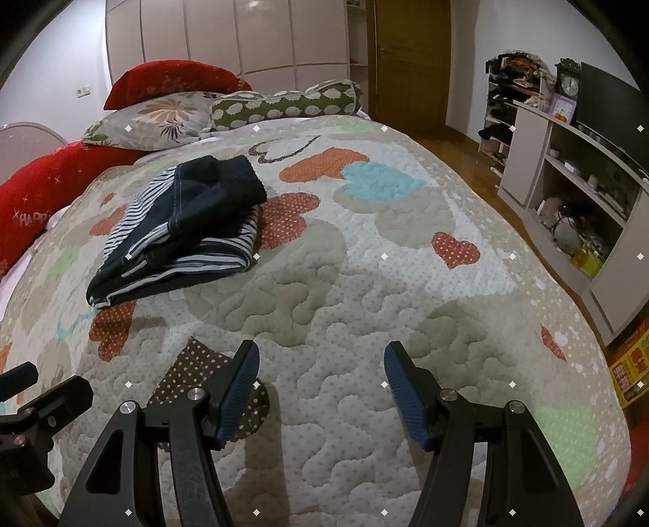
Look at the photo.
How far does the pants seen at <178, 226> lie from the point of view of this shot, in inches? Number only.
5.9
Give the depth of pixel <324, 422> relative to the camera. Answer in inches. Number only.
4.2
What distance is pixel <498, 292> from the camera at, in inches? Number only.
6.0
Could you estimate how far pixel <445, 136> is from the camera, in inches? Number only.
88.1
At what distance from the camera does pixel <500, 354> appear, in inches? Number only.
4.7
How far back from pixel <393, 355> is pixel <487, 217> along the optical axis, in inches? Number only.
4.8
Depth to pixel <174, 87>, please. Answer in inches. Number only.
21.2
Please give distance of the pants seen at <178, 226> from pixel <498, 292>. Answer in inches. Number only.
9.4
